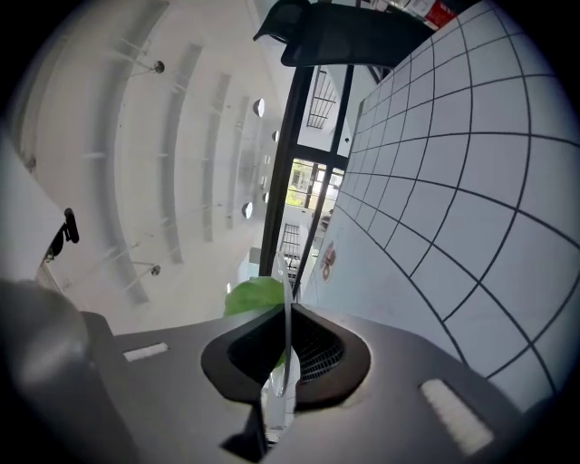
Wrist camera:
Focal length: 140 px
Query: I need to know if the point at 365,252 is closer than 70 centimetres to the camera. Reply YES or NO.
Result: YES
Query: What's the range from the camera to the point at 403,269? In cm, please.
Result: Around 16.6 centimetres
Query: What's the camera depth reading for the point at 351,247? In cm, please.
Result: Around 36.7 centimetres
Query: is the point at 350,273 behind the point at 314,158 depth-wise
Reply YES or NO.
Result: NO
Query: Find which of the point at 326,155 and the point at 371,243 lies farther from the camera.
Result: The point at 326,155
